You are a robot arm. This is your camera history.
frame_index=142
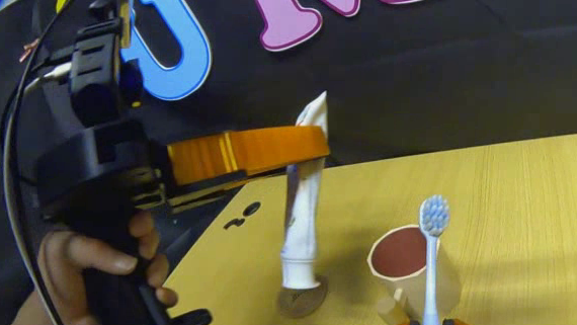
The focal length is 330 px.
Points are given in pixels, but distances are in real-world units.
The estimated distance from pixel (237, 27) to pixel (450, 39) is 14.3 inches.
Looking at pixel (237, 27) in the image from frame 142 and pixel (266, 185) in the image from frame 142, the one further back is pixel (266, 185) in the image from frame 142.
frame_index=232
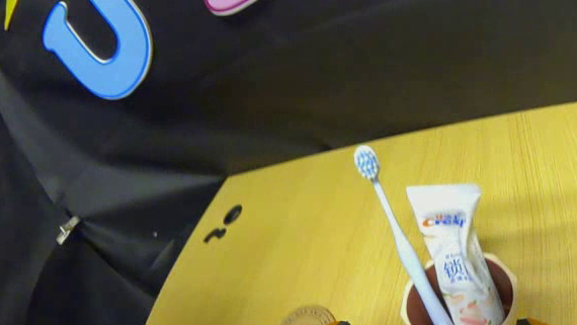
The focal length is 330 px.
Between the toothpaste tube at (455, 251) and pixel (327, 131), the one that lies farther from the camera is pixel (327, 131).
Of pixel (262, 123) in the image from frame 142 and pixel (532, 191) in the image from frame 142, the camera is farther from pixel (262, 123) in the image from frame 142.
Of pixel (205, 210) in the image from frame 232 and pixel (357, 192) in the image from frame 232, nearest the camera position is pixel (357, 192) in the image from frame 232.
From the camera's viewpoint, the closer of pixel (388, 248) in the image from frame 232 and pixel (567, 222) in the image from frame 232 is pixel (567, 222) in the image from frame 232.
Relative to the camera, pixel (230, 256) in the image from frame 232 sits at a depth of 22.3 inches.
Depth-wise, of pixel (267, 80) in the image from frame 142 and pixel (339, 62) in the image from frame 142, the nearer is pixel (339, 62) in the image from frame 142.
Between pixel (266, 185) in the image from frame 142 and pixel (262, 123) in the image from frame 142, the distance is 10.9 inches.
